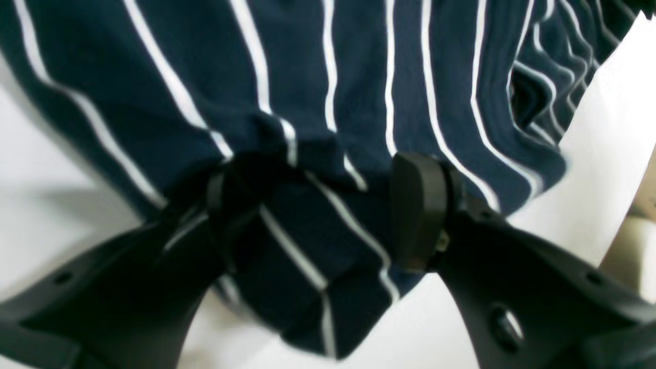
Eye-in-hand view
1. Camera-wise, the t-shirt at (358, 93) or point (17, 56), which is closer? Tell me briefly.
Of the t-shirt at (358, 93) and point (17, 56), the lower depth value goes to point (17, 56).
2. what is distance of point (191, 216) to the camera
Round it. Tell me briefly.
In camera coordinates, point (191, 216) has a depth of 3 inches.
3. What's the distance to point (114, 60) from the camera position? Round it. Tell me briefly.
The depth of point (114, 60) is 3 inches.
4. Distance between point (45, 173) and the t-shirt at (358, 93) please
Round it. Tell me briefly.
Taking depth into account, point (45, 173) and the t-shirt at (358, 93) are 4 inches apart.
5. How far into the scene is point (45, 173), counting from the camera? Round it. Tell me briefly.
The camera sees point (45, 173) at a depth of 4 inches.
